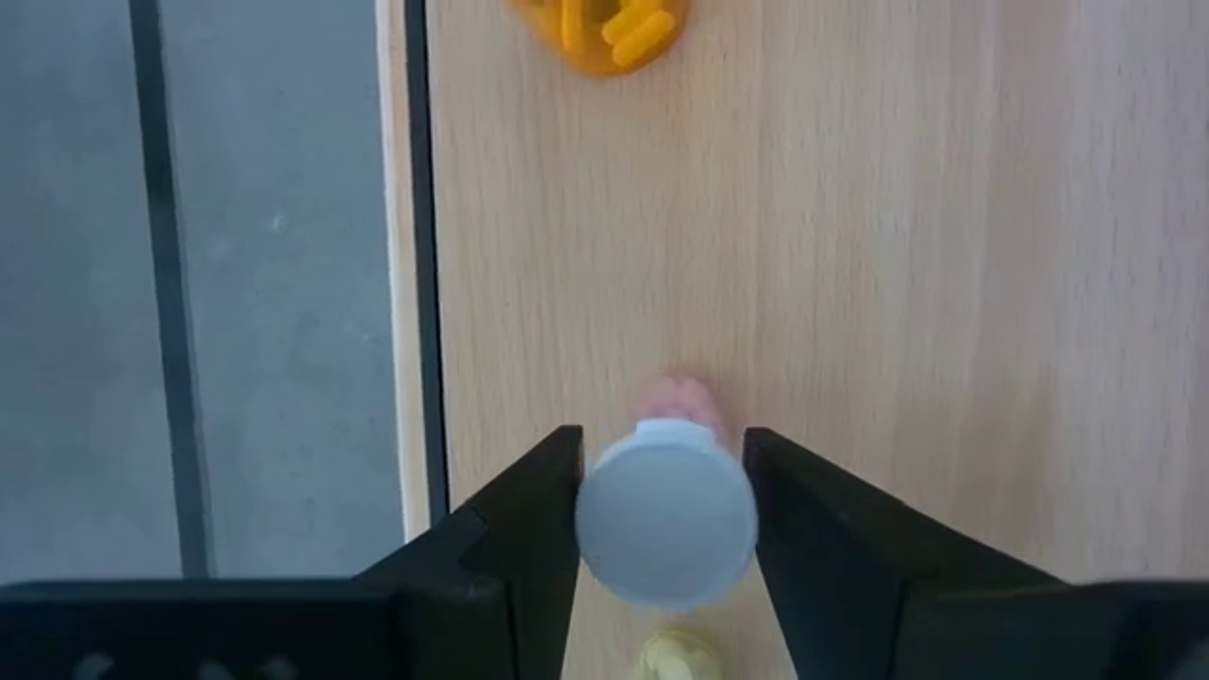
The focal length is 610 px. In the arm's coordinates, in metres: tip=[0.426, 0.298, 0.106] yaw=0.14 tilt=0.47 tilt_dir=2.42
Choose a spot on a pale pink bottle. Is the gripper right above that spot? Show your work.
Pale pink bottle: at (665, 520)
Spot straight below the gripper: (666, 453)
Gap right in the picture: about 0.005 m
Gap up in the picture: about -0.006 m
Picture right, in the arm's axes = (cos(yaw), sin(yaw)) = (cos(0.14), sin(0.14)) = (0.990, 0.140)
Picture up, in the arm's axes = (-sin(yaw), cos(yaw)) = (-0.140, 0.990)
Move = gap right * picture right + gap up * picture up = 0.005 * (0.990, 0.140) + (-0.006) * (-0.140, 0.990) = (0.006, -0.005) m
New position = tip + move = (0.426, 0.298) + (0.006, -0.005) = (0.432, 0.293) m
Length of the move = sqrt(0.006^2 + (-0.005)^2) = 0.008 m
Lined up (within 0.02 m)? 0.008 < 0.02, so yes
